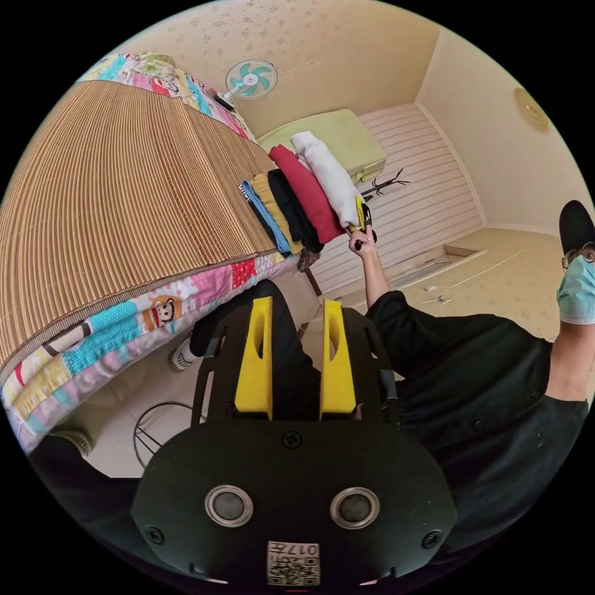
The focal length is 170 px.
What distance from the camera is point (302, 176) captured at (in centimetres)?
60.8

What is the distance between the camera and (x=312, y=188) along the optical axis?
2.082 ft

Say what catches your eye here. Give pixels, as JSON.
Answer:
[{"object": "mat", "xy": [118, 186]}]
